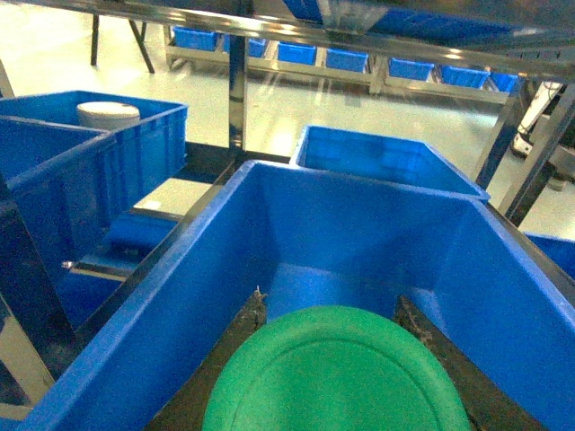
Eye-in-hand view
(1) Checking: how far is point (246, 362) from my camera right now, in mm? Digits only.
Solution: 65
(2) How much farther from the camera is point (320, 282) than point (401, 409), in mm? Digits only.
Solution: 510
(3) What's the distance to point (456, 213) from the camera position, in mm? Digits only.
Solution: 537
